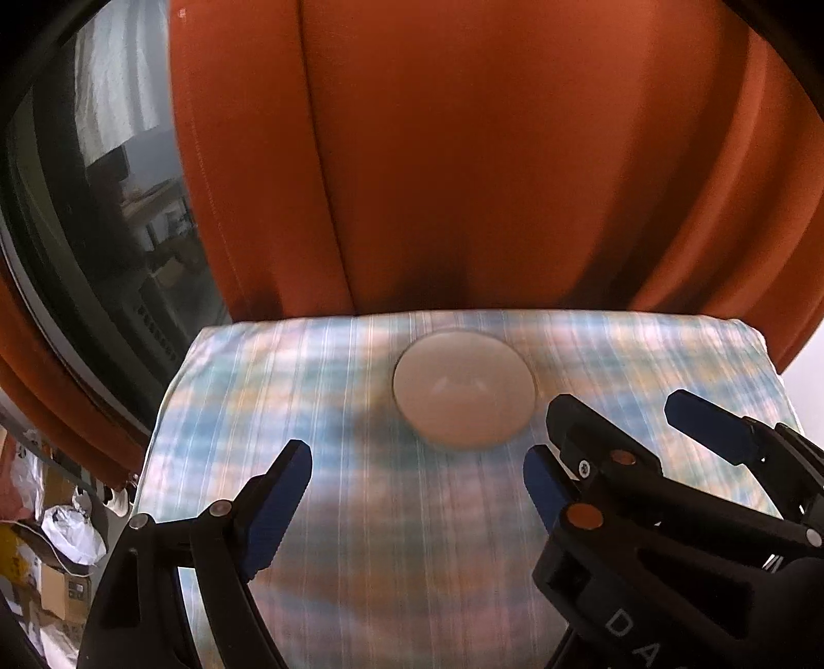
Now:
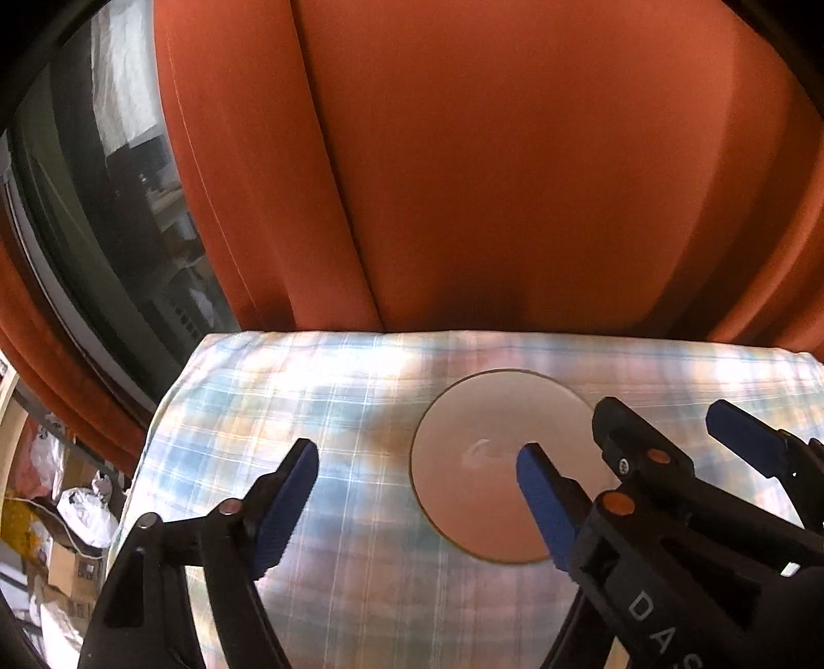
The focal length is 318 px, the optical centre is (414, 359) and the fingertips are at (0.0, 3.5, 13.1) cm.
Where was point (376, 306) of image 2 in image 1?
[351, 292]
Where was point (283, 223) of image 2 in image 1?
[277, 227]
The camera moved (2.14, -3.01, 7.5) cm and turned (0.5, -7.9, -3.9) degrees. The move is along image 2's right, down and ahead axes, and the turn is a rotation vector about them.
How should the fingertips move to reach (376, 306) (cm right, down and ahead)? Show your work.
In image 1: (351, 292)
Lens distortion: small
Without the rotation = (351, 292) rotated by (-0.5, 7.9, 3.9) degrees = (400, 293)
Disparity in x = 400 - 376 = 24 px
Pixels from centre = 400 - 414 = -14 px
Depth = (focal length * move right - pixels from centre * move ahead) / disparity = (318 * 2.14 - (-14) * 7.5) / 24 = (680.52 - (-105)) / 24 = 785.52 / 24 = 32.7 cm
Right of the camera = (x - centre x) * depth / focal length = (376 - 414) * 32.7 / 318 = -3.9 cm
Down from the camera = (y - centre y) * depth / focal length = (306 - 359) * 32.7 / 318 = -5.5 cm
Offset = (right, down, depth) - fingertips = (-3.9, -5.5, 32.7) - (0.0, 3.5, 13.1) = (-3.9, -9.0, 19.6) cm
Between the fingers? no
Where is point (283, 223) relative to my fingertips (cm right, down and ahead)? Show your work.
In image 1: (277, 227)
Lens distortion: large, but it mostly cancels out here
Without the rotation = (277, 227) rotated by (-0.5, 7.9, 3.9) degrees = (335, 229)
Disparity in x = 335 - 283 = 52 px
Pixels from centre = 335 - 414 = -79 px
Depth = (focal length * move right - pixels from centre * move ahead) / disparity = (318 * 2.14 - (-79) * 7.5) / 52 = (680.52 - (-592.5)) / 52 = 1273.02 / 52 = 24.5 cm
Right of the camera ≈ -11.5 cm
Down from the camera ≈ -12.0 cm
Offset = (right, down, depth) - fingertips = (-11.5, -12.0, 24.5) - (0.0, 3.5, 13.1) = (-11.5, -15.5, 11.4) cm
Between the fingers? no
